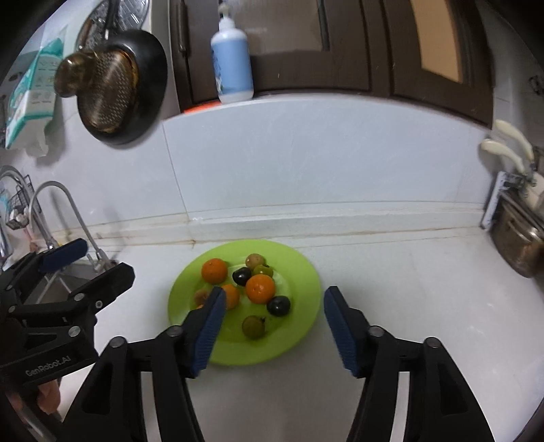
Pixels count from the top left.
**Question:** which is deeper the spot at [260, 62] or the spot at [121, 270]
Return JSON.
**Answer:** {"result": "spot at [260, 62]"}

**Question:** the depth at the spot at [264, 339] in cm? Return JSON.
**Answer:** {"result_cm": 22.4}

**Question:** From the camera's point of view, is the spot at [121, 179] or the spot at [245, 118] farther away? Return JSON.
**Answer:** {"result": "spot at [121, 179]"}

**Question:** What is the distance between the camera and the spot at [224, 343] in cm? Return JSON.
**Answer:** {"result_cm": 22.4}

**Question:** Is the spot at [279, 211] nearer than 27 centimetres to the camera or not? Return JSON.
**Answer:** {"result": false}

